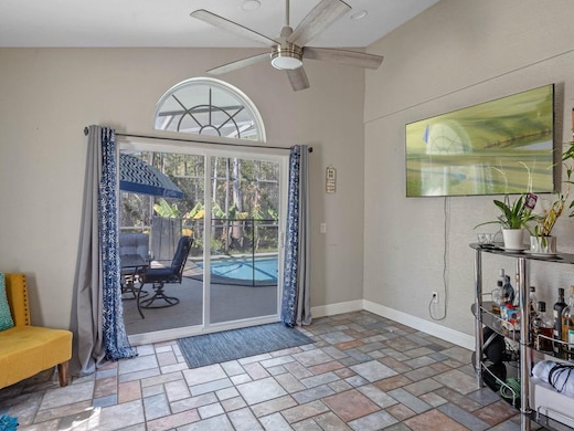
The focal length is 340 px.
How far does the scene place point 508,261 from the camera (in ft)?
9.63

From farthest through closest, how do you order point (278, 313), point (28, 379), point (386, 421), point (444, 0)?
point (278, 313) > point (444, 0) > point (28, 379) > point (386, 421)

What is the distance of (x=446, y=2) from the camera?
3476 millimetres

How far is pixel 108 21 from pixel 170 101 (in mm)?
967

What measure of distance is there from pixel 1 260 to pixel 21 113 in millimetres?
1309

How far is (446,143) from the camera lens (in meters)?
3.43

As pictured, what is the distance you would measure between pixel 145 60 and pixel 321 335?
3466 mm

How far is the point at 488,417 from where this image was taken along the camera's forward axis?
2.25 meters

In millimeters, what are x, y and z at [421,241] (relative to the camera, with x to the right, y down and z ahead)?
(1541, 296, 3817)

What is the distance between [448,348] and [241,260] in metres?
2.48

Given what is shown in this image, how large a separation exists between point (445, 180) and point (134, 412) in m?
3.36

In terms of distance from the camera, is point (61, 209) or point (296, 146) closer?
point (61, 209)

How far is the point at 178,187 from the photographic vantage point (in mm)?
3796

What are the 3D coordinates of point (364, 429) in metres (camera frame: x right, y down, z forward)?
(0.50, 1.37, 2.17)

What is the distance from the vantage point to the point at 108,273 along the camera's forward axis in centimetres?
331

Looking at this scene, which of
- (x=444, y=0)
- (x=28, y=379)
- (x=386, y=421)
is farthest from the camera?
(x=444, y=0)

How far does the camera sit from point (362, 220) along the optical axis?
4729mm

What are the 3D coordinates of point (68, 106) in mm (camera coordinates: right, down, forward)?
(-2023, -1015, 3304)

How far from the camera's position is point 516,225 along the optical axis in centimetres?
232

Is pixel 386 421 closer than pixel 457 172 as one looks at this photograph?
Yes

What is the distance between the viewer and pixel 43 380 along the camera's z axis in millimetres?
2906

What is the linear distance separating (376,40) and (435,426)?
14.0 ft

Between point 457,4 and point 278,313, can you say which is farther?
point 278,313
